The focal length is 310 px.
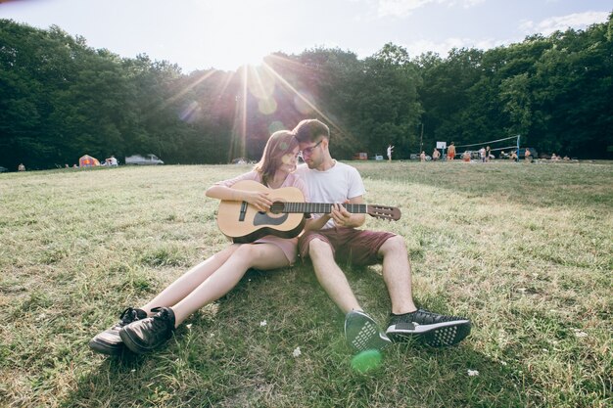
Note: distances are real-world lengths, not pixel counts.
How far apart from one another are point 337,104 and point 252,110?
1130cm

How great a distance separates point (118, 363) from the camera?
206 centimetres

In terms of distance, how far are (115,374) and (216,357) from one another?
63 centimetres

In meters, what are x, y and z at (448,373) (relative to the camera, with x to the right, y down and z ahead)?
(0.90, 1.07, 1.95)

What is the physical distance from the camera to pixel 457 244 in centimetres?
426

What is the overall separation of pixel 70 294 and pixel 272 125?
122 feet

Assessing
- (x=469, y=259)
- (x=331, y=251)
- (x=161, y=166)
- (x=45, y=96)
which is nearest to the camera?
(x=331, y=251)

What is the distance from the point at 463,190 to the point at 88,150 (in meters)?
37.5

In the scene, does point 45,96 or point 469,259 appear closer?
point 469,259

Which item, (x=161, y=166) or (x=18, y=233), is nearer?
(x=18, y=233)

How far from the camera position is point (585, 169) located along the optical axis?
13109 mm

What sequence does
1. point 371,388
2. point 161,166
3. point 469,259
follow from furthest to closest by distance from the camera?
point 161,166, point 469,259, point 371,388

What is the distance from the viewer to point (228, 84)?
4194cm

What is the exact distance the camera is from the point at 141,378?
1964mm

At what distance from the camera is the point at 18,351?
2197 millimetres

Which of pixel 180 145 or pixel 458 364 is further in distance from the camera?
pixel 180 145

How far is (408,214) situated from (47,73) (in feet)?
145

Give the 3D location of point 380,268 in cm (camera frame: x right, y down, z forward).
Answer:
(83, 72, 346)

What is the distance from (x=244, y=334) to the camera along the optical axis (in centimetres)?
240

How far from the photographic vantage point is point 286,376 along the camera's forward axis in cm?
199

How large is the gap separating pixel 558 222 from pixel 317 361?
5173 mm

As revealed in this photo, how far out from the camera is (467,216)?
18.7ft

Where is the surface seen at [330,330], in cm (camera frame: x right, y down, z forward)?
(19, 98, 242)
